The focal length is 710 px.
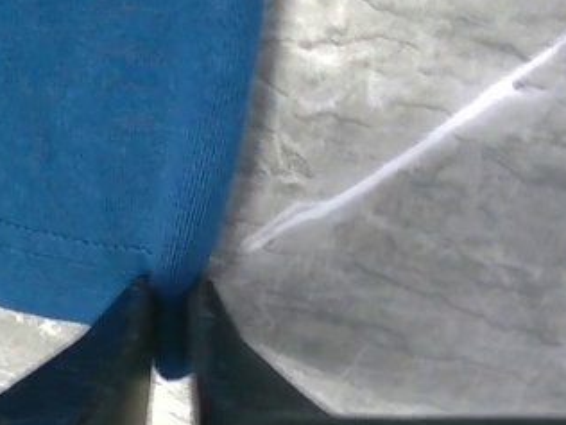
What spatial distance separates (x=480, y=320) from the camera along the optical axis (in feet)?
0.45

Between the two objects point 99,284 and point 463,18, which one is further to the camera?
point 99,284

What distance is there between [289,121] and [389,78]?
19 millimetres

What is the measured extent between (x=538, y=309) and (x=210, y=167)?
6.4 cm

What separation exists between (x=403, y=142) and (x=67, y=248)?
0.07 m

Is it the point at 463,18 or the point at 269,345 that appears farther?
the point at 269,345

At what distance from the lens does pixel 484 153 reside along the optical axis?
4.62 inches

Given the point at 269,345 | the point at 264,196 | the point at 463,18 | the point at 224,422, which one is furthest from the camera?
the point at 269,345

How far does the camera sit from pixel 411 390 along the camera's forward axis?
15.2 centimetres

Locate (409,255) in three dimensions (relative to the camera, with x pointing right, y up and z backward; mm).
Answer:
(23, -8, -132)

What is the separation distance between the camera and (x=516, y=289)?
13.1cm

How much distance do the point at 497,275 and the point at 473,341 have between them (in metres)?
0.02

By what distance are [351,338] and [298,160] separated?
0.141 feet

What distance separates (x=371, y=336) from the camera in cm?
14.6

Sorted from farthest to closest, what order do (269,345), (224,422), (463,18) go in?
(269,345) > (463,18) > (224,422)

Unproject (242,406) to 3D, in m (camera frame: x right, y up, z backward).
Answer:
(-0.005, -0.022, -0.082)

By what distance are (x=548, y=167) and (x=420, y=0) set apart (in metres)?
0.03

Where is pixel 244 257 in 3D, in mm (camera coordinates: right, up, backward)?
(-8, -9, -142)

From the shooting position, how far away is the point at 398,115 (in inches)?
4.59

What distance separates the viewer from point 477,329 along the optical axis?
139 mm

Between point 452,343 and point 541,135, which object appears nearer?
point 541,135

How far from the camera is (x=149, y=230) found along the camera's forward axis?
14.0cm

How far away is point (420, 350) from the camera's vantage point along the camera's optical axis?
14.5cm
